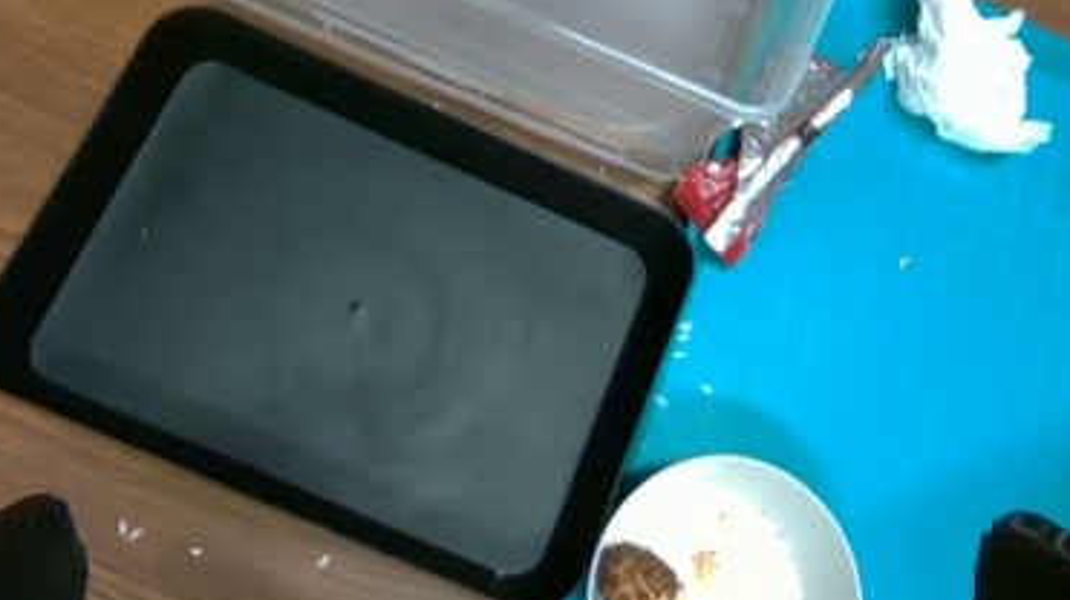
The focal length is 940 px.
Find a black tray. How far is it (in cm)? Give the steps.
Location: (330, 298)
Opposite edges: (60, 179), (632, 426)
Span in pixels = √((632 - 60)² + (426 - 179)²) = 623 px
True span ≈ 28.4 cm
Depth = focal length · true span / span in pixels = 940 · 28.4 / 623 = 42.9 cm
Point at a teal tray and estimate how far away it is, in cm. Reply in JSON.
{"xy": [924, 379], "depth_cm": 47.8}
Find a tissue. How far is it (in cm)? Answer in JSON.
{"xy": [956, 67], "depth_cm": 48.7}
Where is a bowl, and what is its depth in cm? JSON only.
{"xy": [713, 480], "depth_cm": 43.7}
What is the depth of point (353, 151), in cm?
44.9
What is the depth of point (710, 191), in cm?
46.2
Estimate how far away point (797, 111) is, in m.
0.474
